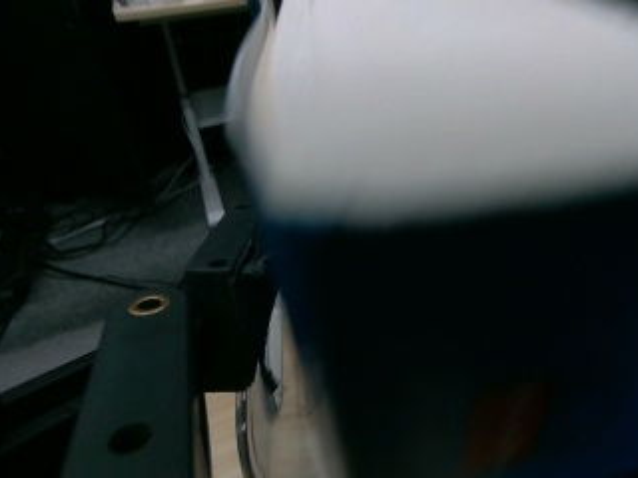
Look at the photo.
Let me know the depth of point (30, 311). Roughly is fine. Answer: Around 4 feet.
Depth check: is point (144, 265) in front of point (14, 337) from the camera's point of view? Answer: Nope.
What's the range from the camera to point (66, 80)? Roughly is fine. Answer: About 4 feet.
Can you tell me which is farther away, point (88, 216) or point (52, 309)? Answer: Point (88, 216), by depth.
Estimate the distance from the camera to point (236, 40). Roughly is fine. Answer: Close to 6 feet.
